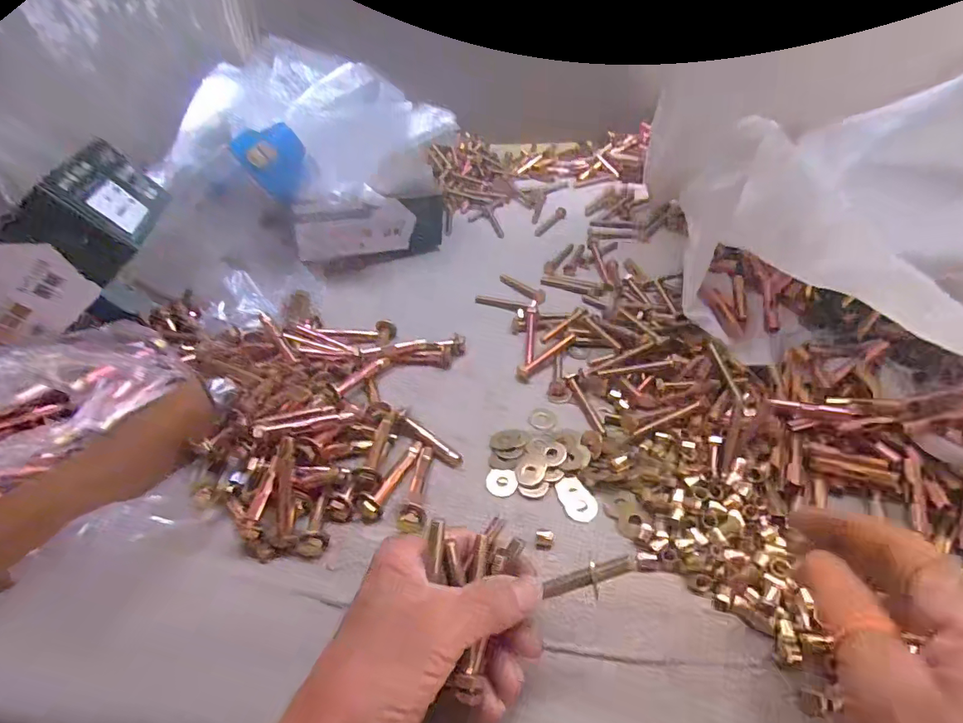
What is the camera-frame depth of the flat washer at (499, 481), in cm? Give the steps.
Opposite edges: (485, 483), (518, 483)
Actual size across the view: about 2.3 cm
Apparent size = 518 - 485 = 33 px
Focal length: about 500 px
Distance = focal length * actual size / apparent size = 500 * 2.3 / 33 = 34.8 cm
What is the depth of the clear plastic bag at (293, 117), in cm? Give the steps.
Opposite edges: (179, 126), (458, 126)
Actual size across the view: about 29.0 cm
Apparent size = 458 - 179 = 279 px
Distance = focal length * actual size / apparent size = 500 * 29.0 / 279 = 52.0 cm
